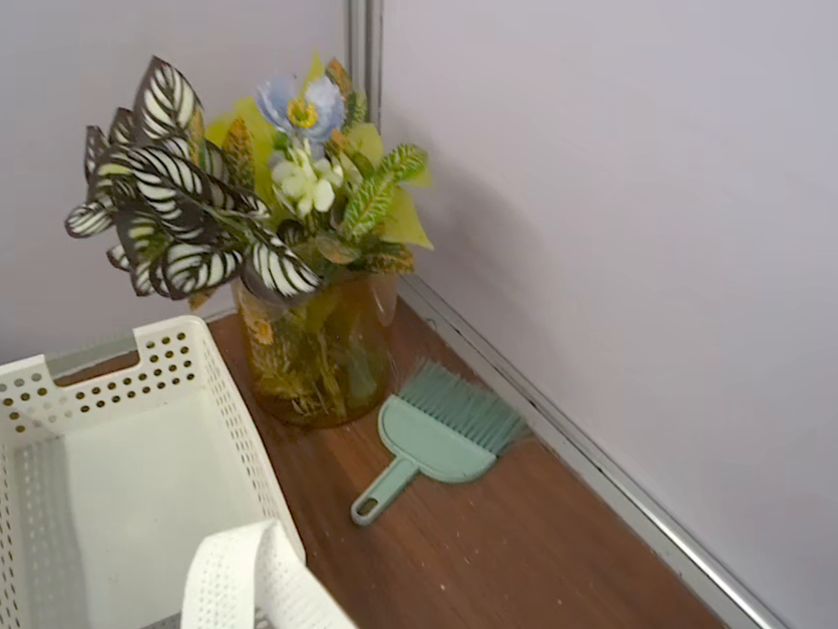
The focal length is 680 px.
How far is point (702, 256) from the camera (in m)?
0.451
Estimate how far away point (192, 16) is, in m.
0.612
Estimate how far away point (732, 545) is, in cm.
51.6
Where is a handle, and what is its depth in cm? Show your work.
Location: (400, 474)
Endpoints: (353, 520), (412, 461)
Apparent size = √((412 − 353)² + (520 − 461)²) = 83 px
Physical size ≈ 7.6 cm
Distance from the camera = focal length × physical size ÷ apparent size = 680 × 7.6 ÷ 83 = 62.3 cm
